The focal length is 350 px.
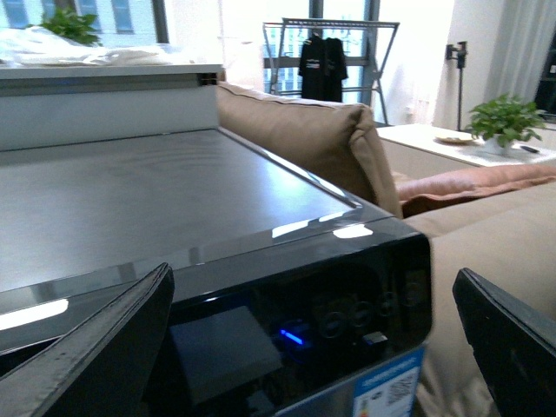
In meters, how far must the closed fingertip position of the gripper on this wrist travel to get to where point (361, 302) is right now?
0.152

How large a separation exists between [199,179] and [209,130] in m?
0.275

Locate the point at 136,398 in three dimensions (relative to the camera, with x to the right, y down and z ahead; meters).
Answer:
(-0.034, 0.044, 0.082)

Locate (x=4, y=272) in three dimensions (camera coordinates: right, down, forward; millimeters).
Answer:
(-181, 39, 228)

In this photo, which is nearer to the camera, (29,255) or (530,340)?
(530,340)

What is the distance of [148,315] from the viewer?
84 millimetres

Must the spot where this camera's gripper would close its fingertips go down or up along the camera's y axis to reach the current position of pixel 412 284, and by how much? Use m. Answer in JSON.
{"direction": "down", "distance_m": 0.035}

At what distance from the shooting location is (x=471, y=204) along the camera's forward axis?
2.276 ft

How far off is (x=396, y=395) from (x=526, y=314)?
0.847 feet

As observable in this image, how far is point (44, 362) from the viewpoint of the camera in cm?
6.3

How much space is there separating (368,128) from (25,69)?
21.48 inches

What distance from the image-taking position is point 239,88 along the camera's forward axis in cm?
108.2

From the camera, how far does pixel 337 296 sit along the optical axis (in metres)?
0.230

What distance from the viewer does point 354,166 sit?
63.9 cm

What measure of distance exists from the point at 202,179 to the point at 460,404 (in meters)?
0.367

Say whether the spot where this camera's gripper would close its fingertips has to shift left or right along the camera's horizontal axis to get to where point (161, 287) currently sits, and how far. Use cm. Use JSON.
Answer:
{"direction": "left", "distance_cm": 4.1}

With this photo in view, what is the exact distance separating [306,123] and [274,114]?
13.6 centimetres

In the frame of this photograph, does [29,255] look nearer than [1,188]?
Yes

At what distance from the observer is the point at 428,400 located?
0.334 metres

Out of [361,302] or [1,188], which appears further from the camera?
[1,188]

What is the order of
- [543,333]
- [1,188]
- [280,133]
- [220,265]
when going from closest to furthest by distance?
[543,333] < [220,265] < [1,188] < [280,133]

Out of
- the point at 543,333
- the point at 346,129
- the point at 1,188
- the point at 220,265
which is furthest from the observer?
the point at 346,129

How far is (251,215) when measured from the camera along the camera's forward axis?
0.305 meters

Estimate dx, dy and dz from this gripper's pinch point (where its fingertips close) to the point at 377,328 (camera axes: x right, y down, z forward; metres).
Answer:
(0.062, 0.066, 0.150)

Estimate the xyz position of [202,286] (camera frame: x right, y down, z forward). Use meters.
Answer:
(-0.043, 0.042, 0.200)

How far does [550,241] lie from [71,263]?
0.613 meters

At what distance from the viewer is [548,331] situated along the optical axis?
0.072 m
